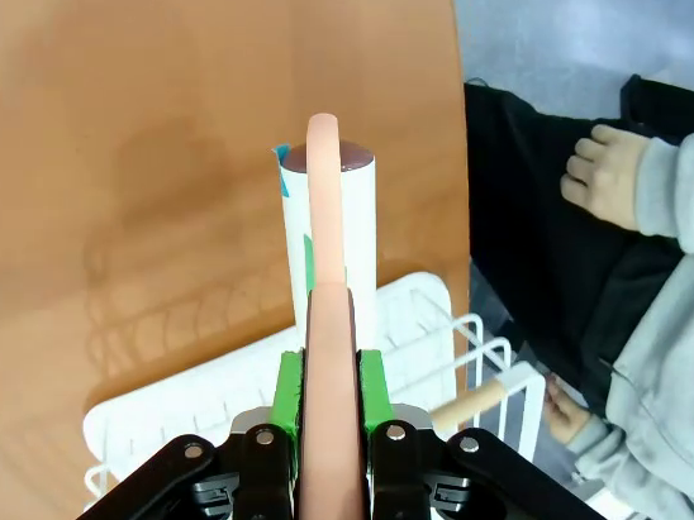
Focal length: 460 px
**Question:** Could you figure out which of point x=227, y=235 and point x=560, y=141 is farther away?
**Answer:** point x=560, y=141

**Question:** Distance from camera: which is greater, point x=203, y=357 or point x=360, y=401?
**Answer:** point x=203, y=357

**Question:** Please report the distance between the lens and point x=156, y=349.
**Answer:** approximately 0.310 m

**Question:** Guess how far point x=397, y=299 is from the lens.
**Answer:** approximately 0.359 m

**Question:** Checking: how far is point x=407, y=175 from my camera right now?
**Answer:** approximately 0.326 m

**Question:** dist point x=227, y=235 to point x=407, y=175?
**Answer:** approximately 0.134 m

**Question:** Please estimate how far point x=156, y=349 lies from point x=560, y=141.
**Answer:** approximately 0.514 m

**Question:** What distance separates point x=360, y=401 from point x=397, y=299?
**Answer:** approximately 0.242 m

